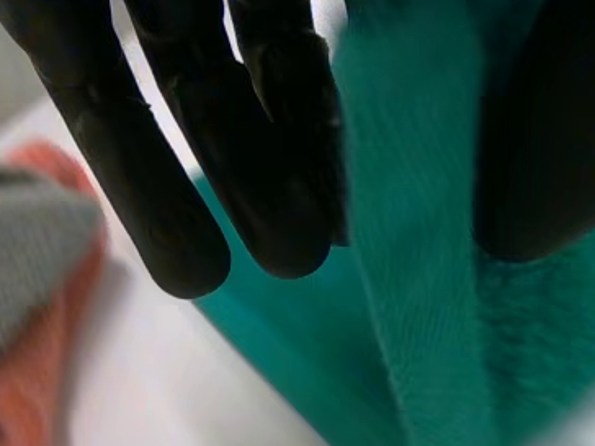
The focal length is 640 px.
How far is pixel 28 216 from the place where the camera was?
0.278 meters

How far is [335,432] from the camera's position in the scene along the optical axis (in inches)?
8.57

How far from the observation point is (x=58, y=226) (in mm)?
281

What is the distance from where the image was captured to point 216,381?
255mm

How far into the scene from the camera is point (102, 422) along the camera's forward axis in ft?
0.870

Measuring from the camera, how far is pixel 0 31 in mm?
680

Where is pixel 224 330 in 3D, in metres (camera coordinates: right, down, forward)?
(-0.031, 0.046, 0.274)

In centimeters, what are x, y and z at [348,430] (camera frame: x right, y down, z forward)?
(1.8, 7.1, 21.5)

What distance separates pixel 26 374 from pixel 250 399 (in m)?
0.089

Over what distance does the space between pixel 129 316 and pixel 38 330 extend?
0.046 metres

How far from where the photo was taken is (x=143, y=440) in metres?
0.249

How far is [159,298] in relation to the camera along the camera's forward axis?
1.011 feet

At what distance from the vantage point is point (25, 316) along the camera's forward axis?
0.261m

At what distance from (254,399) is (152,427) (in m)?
0.044

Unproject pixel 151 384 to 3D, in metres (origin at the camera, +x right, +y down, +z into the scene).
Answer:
(-0.061, 0.068, 0.269)
